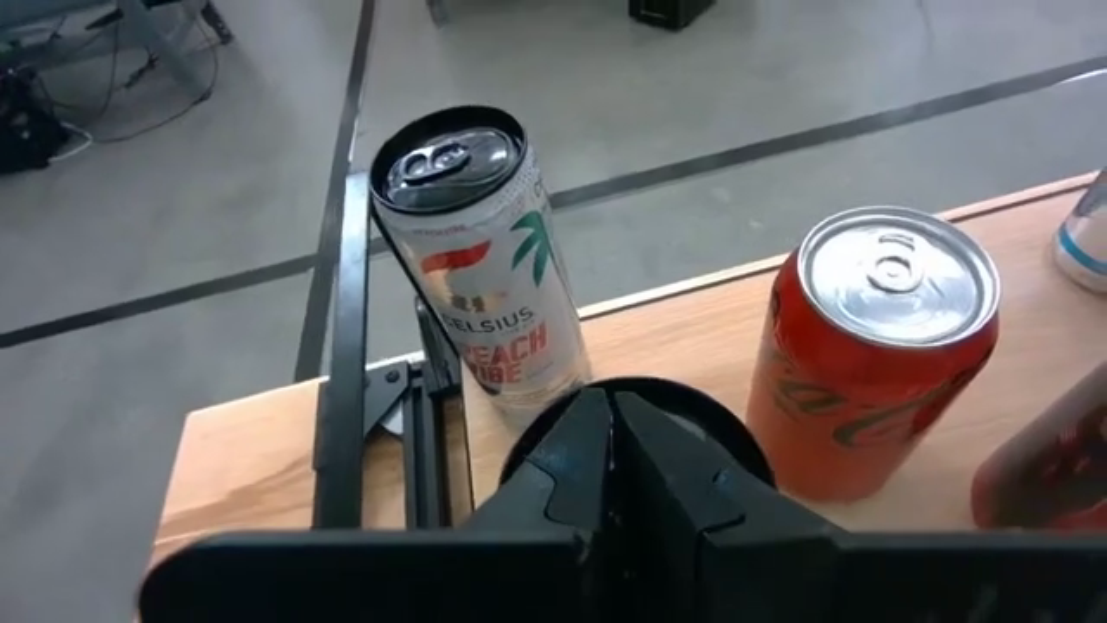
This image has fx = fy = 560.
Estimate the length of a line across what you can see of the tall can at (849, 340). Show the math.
True size ≈ 6.5 cm
Edge pixels: (777, 279), (939, 416)
Size in the image = √((939 - 777)² + (416 - 279)²) = 212 px
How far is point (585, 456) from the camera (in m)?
0.076
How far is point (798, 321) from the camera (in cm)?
16.9
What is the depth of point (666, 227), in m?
1.570
